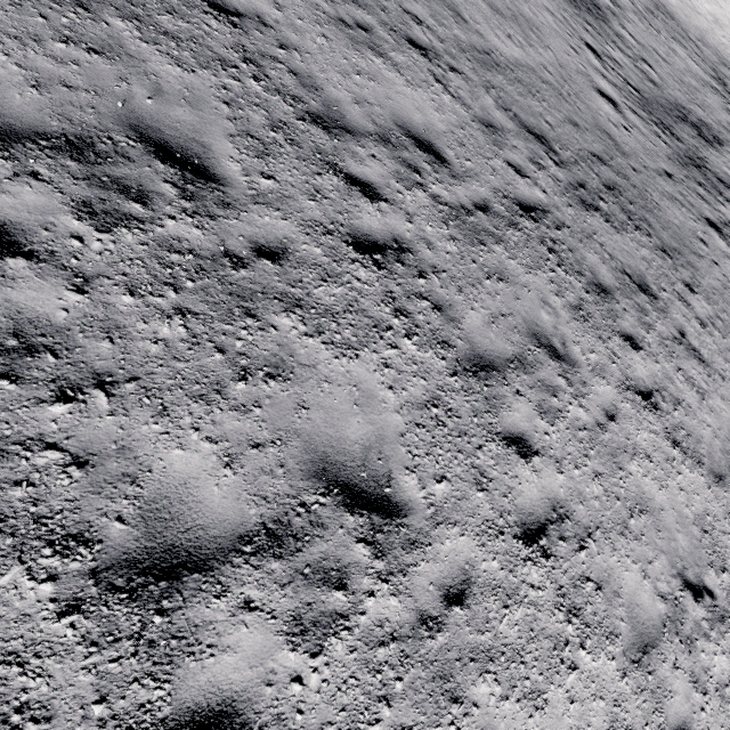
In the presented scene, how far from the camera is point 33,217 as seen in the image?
3.12 m

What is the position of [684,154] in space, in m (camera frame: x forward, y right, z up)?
(13.80, 12.09, 7.95)

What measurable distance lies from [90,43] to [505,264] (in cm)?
604

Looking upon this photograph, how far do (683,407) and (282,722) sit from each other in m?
8.32

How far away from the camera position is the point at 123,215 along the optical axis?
349 centimetres

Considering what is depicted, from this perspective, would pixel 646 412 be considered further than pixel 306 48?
Yes

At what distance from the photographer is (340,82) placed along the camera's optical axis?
231 inches

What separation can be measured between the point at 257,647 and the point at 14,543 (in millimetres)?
1823

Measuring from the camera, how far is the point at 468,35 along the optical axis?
29.3ft

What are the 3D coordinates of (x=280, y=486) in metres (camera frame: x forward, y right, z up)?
(3.26, -0.76, -1.09)

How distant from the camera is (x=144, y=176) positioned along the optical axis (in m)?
3.73

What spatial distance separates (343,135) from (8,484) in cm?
556

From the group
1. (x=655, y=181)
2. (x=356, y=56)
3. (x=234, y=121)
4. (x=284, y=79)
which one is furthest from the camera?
(x=655, y=181)

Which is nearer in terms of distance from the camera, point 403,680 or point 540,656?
point 403,680

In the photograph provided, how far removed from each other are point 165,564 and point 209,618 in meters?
0.52

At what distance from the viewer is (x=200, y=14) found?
497 cm

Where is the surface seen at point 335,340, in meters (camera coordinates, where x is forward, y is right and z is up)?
(4.05, -0.32, 0.27)

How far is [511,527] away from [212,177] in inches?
208

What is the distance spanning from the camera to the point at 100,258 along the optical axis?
325 centimetres

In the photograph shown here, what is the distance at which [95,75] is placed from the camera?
389cm

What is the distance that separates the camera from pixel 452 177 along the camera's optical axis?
6.31m

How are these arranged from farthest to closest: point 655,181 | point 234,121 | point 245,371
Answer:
point 655,181, point 234,121, point 245,371

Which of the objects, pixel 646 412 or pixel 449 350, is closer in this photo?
pixel 449 350
